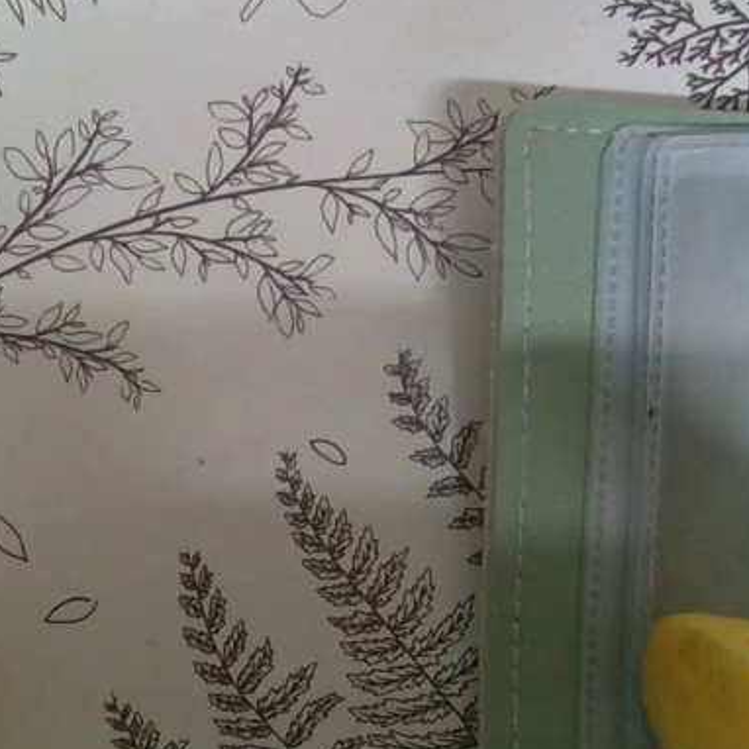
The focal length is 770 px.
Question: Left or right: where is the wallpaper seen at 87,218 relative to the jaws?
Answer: left

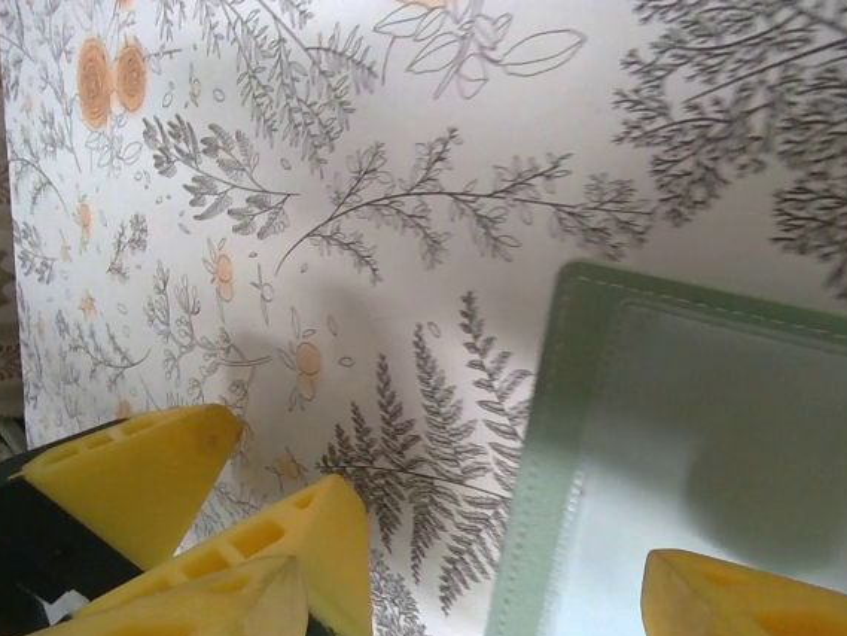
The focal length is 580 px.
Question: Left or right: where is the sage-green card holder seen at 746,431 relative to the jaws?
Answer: right

